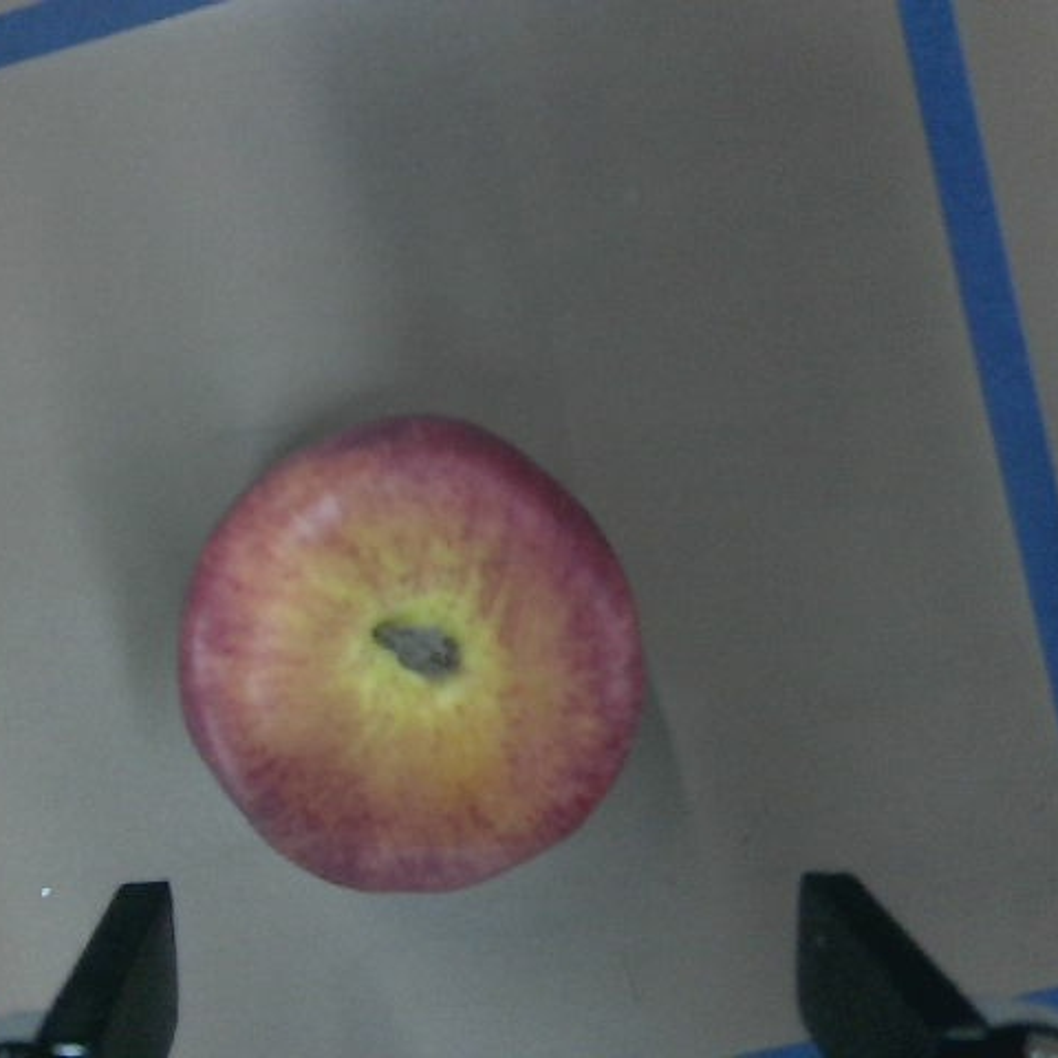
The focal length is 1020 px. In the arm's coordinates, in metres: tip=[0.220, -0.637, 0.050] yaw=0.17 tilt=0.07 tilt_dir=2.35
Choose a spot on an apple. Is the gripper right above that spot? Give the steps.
Apple: pixel (411, 671)
Where the gripper would land: (473, 802)
Offset right in the image ≈ -0.009 m
Offset up in the image ≈ 0.040 m
Image right, in the arm's axes = (cos(yaw), sin(yaw)) = (cos(0.17), sin(0.17)) = (0.986, 0.169)
Image up, in the arm's axes = (-sin(yaw), cos(yaw)) = (-0.169, 0.986)
Move = offset right × image right + offset up × image up = -0.009 × (0.986, 0.169) + 0.040 × (-0.169, 0.986) = (-0.016, 0.038) m
Target = tip + move = (0.220, -0.637) + (-0.016, 0.038) = (0.204, -0.599) m
Length of the move = √((-0.016)² + 0.038²) = 0.041 m
Lined up (within 0.02 m)? 0.041 ≥ 0.02, so no
